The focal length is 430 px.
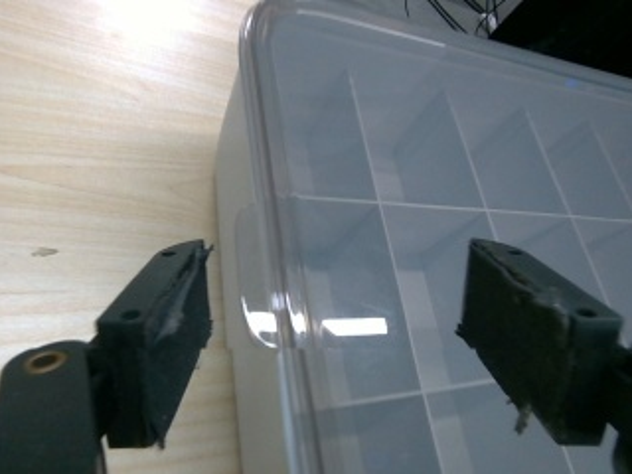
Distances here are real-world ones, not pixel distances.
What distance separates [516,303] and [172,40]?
0.778 ft

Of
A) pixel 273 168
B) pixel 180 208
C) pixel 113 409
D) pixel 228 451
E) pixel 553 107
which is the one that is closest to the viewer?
pixel 113 409

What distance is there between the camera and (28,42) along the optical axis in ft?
0.674

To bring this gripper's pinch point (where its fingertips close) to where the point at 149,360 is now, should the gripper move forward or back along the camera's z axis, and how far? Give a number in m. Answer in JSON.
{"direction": "back", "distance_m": 0.046}

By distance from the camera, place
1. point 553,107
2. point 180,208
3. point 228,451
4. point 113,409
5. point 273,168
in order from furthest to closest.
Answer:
1. point 553,107
2. point 180,208
3. point 228,451
4. point 273,168
5. point 113,409

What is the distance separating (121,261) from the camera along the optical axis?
185 millimetres

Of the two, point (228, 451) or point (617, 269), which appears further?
point (617, 269)

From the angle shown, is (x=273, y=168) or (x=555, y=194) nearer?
(x=273, y=168)

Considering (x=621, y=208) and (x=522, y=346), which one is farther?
(x=621, y=208)

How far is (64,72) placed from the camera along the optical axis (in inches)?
8.17

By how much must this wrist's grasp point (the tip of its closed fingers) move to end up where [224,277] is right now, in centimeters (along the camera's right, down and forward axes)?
(-4.8, 1.1, 8.1)

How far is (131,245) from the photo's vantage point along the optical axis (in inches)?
7.47

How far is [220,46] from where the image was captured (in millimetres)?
256

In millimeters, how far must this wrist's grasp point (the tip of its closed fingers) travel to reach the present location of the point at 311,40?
105

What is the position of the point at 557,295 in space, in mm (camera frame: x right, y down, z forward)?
(42, 10, 75)

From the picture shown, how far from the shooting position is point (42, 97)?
0.198 metres

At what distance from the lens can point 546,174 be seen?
23.0 centimetres

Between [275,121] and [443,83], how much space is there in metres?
0.107

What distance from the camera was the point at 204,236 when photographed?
20.6 centimetres

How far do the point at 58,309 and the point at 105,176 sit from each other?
6.4 cm

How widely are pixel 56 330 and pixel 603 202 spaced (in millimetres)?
279

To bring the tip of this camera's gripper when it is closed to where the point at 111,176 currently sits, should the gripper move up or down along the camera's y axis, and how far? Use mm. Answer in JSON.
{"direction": "up", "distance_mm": 36}

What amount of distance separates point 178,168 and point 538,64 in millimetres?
197

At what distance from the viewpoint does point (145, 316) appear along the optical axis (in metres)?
0.066

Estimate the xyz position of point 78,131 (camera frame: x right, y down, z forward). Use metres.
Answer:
(-0.113, -0.050, 0.200)

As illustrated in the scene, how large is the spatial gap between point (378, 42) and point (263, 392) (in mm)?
151

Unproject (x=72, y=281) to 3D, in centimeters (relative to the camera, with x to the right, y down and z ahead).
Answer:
(-10.1, 1.8, 17.4)
